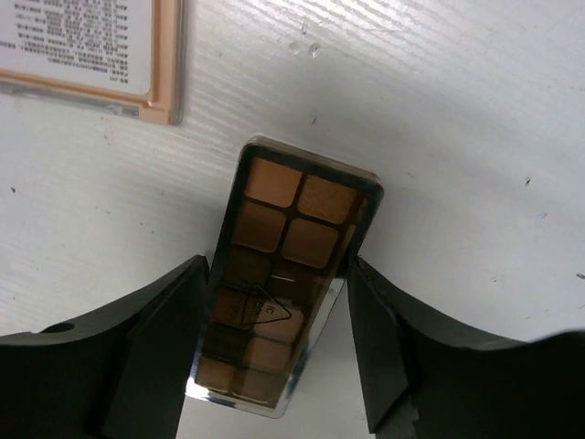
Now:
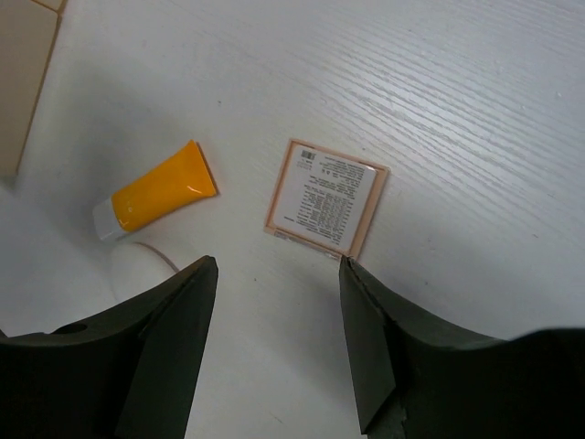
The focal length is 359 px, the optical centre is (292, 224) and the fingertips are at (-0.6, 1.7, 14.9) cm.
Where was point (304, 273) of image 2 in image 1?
[100, 158]
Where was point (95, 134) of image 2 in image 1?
out of view
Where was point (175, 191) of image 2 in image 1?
out of view
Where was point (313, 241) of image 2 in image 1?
[74, 87]
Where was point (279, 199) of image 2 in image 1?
out of view
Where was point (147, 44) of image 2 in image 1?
out of view
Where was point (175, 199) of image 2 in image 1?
out of view
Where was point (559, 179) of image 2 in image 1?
out of view
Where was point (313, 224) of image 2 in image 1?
[59, 46]
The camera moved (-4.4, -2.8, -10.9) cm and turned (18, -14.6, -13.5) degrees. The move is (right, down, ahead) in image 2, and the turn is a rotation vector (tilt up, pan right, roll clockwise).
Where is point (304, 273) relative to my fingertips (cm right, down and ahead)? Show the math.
Match in image 1: (100, 158)
Lens distortion: small
With the camera's turn undone = (100, 158) rotated by (-18, 14.6, 13.5) degrees = (214, 244)
Shift in x = 214 - 304 = -90 px
Pixels from centre = 214 - 292 = -78 px
Depth = (focal length × move right - pixels from centre × move ahead) / shift = (359 × (-4.4) - (-78) × (-10.9)) / (-90) = (-1579.6 - 850.2) / (-90) = -2429.8 / (-90) = 27.0 cm
Right of the camera = (x - centre x) × depth / focal length = (304 - 292) × 27.0 / 359 = 0.9 cm
Down from the camera = (y - centre y) × depth / focal length = (273 - 224) × 27.0 / 359 = 3.7 cm
From the fingertips = (right, down, depth) - fingertips = (0.9, 3.7, 27.0) - (-0.6, 1.7, 14.9) = (1.5, 2.0, 12.1) cm
Between the fingers? no
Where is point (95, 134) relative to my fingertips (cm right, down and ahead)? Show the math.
Match in image 1: out of view, so can't triangulate
Depth ≈ 32.1 cm
Right of the camera ≈ -17.8 cm
Down from the camera ≈ -8.1 cm
From the fingertips = (right, down, depth) - fingertips = (-17.8, -8.1, 32.1) - (-0.6, 1.7, 14.9) = (-17.2, -9.8, 17.2) cm
Between the fingers? no
